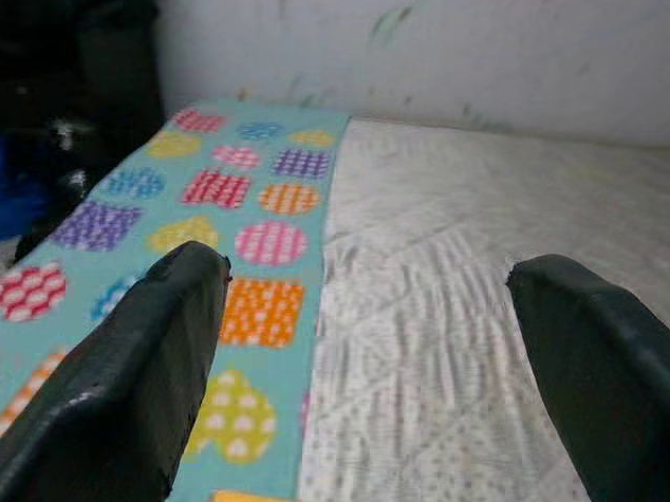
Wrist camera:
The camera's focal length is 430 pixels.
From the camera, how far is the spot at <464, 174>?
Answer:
I'd estimate 104.6 cm.
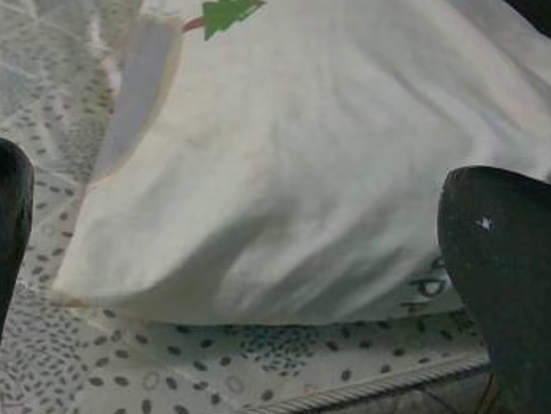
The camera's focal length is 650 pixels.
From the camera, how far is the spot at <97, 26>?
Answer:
I'd estimate 66.1 cm.
